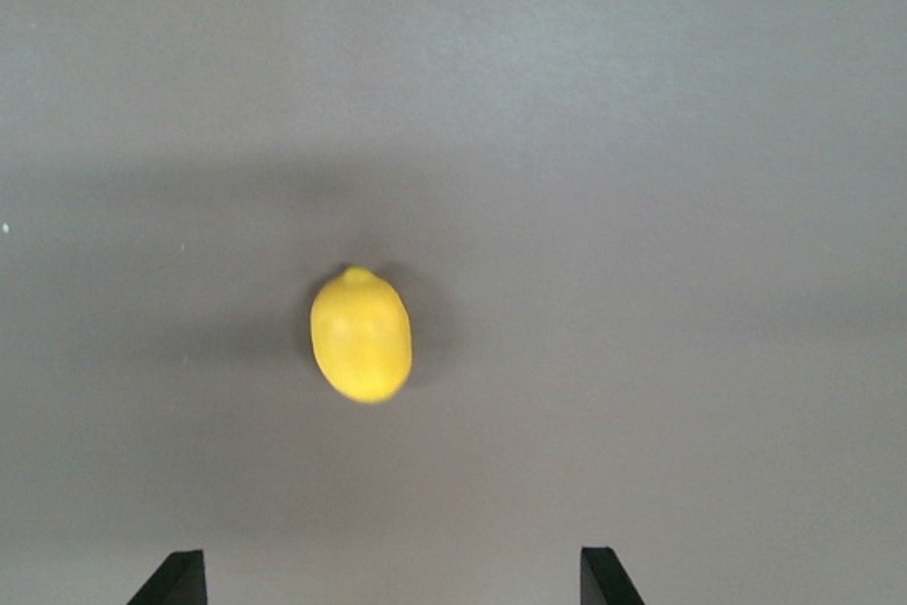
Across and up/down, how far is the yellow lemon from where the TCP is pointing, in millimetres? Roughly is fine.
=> left 34 millimeters, then up 39 millimeters
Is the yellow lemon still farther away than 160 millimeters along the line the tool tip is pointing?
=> yes
